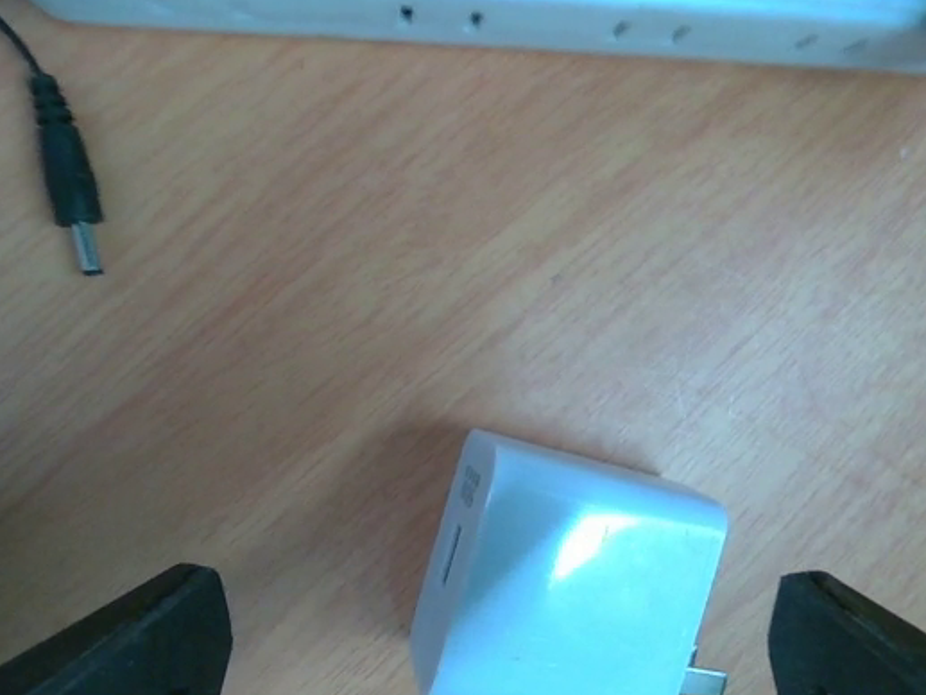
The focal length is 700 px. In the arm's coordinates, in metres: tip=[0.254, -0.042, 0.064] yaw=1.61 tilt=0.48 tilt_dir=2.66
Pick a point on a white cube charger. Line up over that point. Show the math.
White cube charger: pixel (570, 574)
Spot straight below the gripper: (455, 534)
Offset right in the image ≈ 0.021 m
Offset up in the image ≈ -0.007 m
Image right, in the arm's axes = (cos(yaw), sin(yaw)) = (cos(1.61), sin(1.61)) = (-0.039, 0.999)
Image up, in the arm's axes = (-sin(yaw), cos(yaw)) = (-0.999, -0.039)
Move = offset right × image right + offset up × image up = 0.021 × (-0.039, 0.999) + (-0.007) × (-0.999, -0.039) = (0.006, 0.021) m
Target = tip + move = (0.254, -0.042) + (0.006, 0.021) = (0.260, -0.021) m
Length of the move = √(0.006² + 0.021²) = 0.022 m
Lined up to begin with (within 0.02 m)? 0.022 ≥ 0.02, so no
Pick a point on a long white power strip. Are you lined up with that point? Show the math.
Long white power strip: pixel (846, 0)
Spot straight below the gripper: (455, 534)
Offset right in the image ≈ 0.073 m
Offset up in the image ≈ 0.101 m
Image right, in the arm's axes = (cos(yaw), sin(yaw)) = (cos(1.61), sin(1.61)) = (-0.039, 0.999)
Image up, in the arm's axes = (-sin(yaw), cos(yaw)) = (-0.999, -0.039)
Move = offset right × image right + offset up × image up = 0.073 × (-0.039, 0.999) + 0.101 × (-0.999, -0.039) = (-0.104, 0.069) m
Target = tip + move = (0.254, -0.042) + (-0.104, 0.069) = (0.150, 0.027) m
Length of the move = √((-0.104)² + 0.069²) = 0.125 m
Lined up (within 0.02 m)? 0.125 ≥ 0.02, so no
